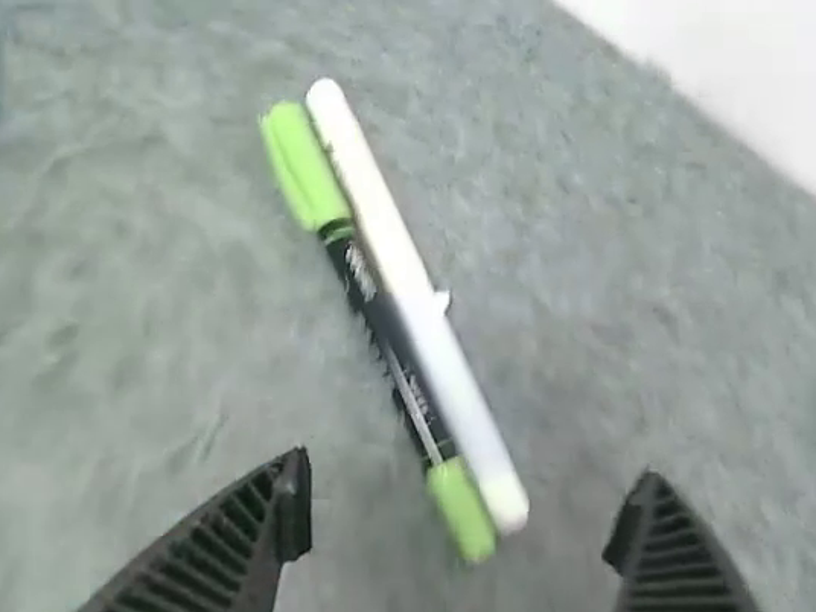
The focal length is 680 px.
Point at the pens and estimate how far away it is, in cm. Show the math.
Location: (379, 312)
Endpoints: (274, 109), (482, 557)
Apparent size = √((482 - 274)² + (557 - 109)²) = 494 px
True size ≈ 14.8 cm
Depth = focal length · true size / apparent size = 680 · 14.8 / 494 = 20.4 cm
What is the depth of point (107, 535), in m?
0.167
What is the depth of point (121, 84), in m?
0.211
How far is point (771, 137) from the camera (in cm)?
28.3
